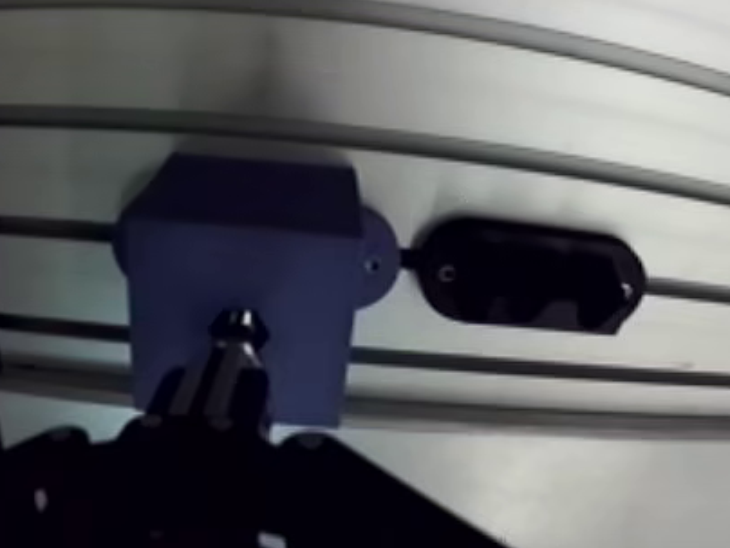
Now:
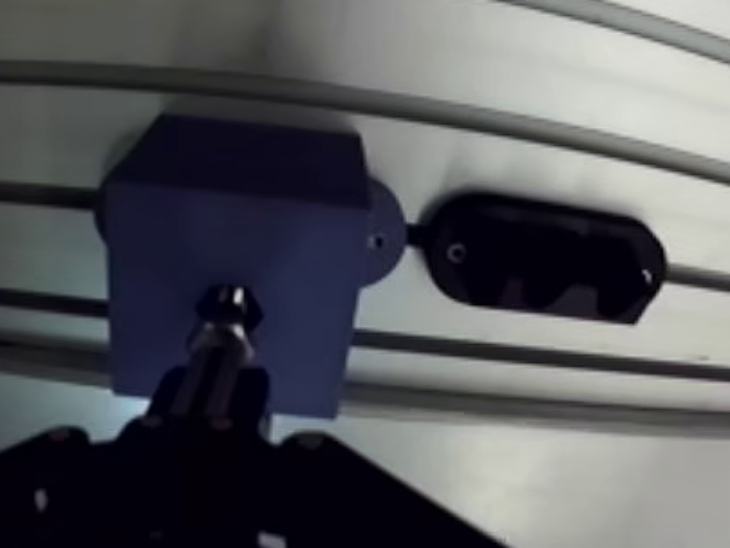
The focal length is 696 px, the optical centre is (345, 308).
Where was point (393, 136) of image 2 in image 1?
[385, 168]
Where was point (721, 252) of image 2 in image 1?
[699, 264]
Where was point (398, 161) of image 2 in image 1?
[390, 191]
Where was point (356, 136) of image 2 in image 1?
[351, 169]
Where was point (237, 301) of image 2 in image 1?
[246, 322]
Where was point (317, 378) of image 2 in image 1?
[319, 392]
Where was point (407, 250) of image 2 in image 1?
[401, 272]
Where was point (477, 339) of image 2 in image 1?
[471, 353]
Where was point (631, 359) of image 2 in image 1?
[617, 367]
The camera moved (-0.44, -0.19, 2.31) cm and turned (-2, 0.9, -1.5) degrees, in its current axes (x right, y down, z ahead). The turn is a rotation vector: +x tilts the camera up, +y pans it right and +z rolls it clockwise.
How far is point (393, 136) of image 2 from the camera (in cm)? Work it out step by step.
In image 1: (385, 168)
Lens distortion: small
With the camera's turn undone = (385, 168) rotated by (2, -0.9, 1.5) degrees = (378, 144)
Disparity in x = 378 - 393 = -15 px
Pixels from centre = 378 - 345 = 33 px
Depth = (focal length * move right - pixels from centre * move ahead) / disparity = (696 * (-0.44) - 33 * 2.31) / (-15) = (-306.24 - 76.23) / (-15) = -382.47 / (-15) = 25.5 cm
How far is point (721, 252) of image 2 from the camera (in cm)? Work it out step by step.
In image 1: (699, 264)
Lens distortion: too large to triangulate
Depth ≈ 27.4 cm
